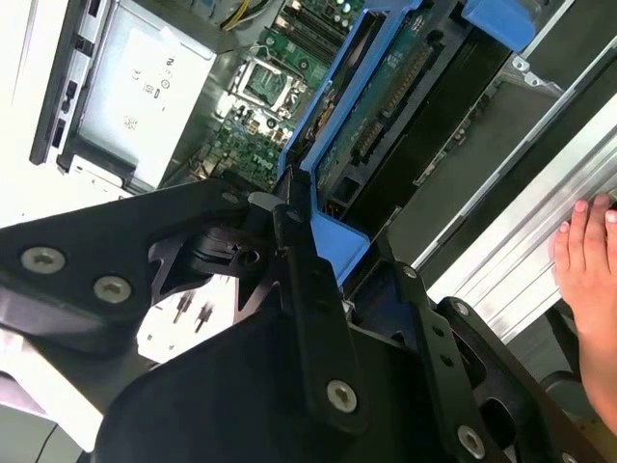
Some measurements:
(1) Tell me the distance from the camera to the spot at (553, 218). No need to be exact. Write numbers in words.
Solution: five hundred five millimetres
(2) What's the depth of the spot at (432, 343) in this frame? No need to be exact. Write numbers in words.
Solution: eighty-seven millimetres
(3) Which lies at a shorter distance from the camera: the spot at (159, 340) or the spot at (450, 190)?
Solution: the spot at (450, 190)
